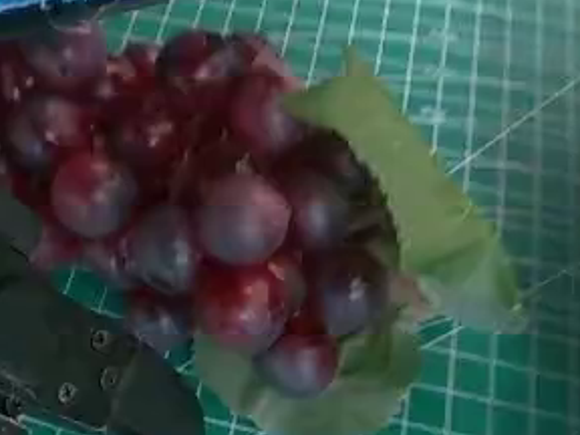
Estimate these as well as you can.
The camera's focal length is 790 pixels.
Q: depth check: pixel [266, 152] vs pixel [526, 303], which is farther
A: pixel [526, 303]
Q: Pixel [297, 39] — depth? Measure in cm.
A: 24.5 centimetres
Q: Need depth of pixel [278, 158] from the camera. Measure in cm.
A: 15.8 centimetres
